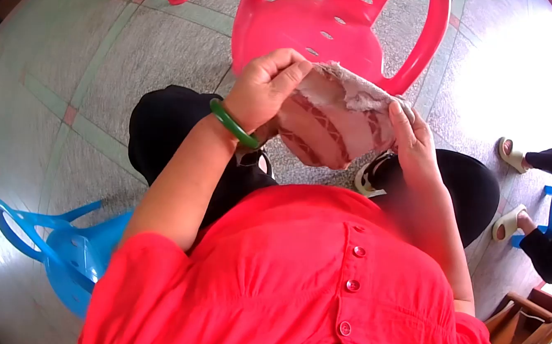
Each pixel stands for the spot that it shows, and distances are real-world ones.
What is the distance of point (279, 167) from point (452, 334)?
67.8 cm

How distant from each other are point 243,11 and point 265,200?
47.7cm

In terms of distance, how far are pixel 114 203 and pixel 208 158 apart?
0.722m

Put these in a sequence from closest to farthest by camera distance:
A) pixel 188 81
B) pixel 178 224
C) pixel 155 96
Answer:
1. pixel 178 224
2. pixel 155 96
3. pixel 188 81

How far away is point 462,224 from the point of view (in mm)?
401

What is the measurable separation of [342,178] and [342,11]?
504mm

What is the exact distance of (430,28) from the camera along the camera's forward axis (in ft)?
1.253

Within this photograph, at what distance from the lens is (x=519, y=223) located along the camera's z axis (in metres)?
0.711

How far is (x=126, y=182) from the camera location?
788 millimetres

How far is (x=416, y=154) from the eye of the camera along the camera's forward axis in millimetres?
289

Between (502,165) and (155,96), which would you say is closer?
(155,96)

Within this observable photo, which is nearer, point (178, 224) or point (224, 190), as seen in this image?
point (178, 224)

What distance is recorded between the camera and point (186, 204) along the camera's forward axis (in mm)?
290

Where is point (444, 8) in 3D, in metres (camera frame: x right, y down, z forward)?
(0.323, -0.326, 0.337)

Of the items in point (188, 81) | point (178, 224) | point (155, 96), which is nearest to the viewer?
point (178, 224)

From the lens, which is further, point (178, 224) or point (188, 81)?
point (188, 81)

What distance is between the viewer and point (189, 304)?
16.8cm

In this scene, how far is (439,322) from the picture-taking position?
6.52 inches

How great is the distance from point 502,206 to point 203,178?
4.088 ft

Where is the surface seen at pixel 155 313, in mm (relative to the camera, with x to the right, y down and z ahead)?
(-93, 107, 156)

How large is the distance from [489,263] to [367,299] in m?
1.153

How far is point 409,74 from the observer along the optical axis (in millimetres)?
464

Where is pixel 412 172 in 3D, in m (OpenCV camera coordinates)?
(0.177, 0.000, 0.297)
